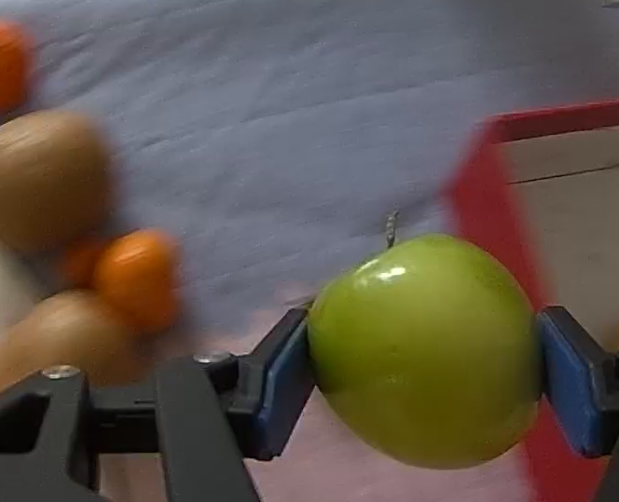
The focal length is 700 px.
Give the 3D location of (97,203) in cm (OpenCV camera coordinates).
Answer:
(-8.6, -1.7, 27.3)

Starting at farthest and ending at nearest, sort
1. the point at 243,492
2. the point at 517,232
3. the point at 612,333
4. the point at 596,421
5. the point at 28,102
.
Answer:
the point at 28,102 > the point at 612,333 > the point at 517,232 > the point at 596,421 > the point at 243,492

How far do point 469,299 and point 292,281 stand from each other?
0.176 metres

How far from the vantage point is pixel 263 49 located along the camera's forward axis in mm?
327

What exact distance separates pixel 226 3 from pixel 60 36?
86mm

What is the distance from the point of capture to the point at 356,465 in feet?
0.890

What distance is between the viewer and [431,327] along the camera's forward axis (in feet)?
0.403

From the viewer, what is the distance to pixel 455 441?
0.417ft

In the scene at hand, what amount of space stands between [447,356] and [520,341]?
0.015 metres

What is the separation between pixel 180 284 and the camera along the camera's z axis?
0.290m

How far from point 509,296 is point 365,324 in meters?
0.028

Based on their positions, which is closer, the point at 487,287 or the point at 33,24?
the point at 487,287

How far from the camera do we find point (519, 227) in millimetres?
242

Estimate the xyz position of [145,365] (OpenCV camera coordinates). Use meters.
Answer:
(-0.067, 0.047, 0.278)

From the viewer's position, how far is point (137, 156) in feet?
1.007

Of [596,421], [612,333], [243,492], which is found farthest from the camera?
[612,333]

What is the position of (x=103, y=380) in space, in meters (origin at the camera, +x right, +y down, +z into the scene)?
(-0.073, 0.047, 0.237)

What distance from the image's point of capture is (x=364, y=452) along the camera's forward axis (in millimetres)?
273

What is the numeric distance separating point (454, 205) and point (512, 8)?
127 millimetres

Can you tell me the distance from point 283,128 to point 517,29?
140 mm

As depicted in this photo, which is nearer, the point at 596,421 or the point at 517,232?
the point at 596,421

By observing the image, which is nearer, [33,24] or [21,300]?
[21,300]

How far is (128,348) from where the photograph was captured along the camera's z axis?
0.248 m
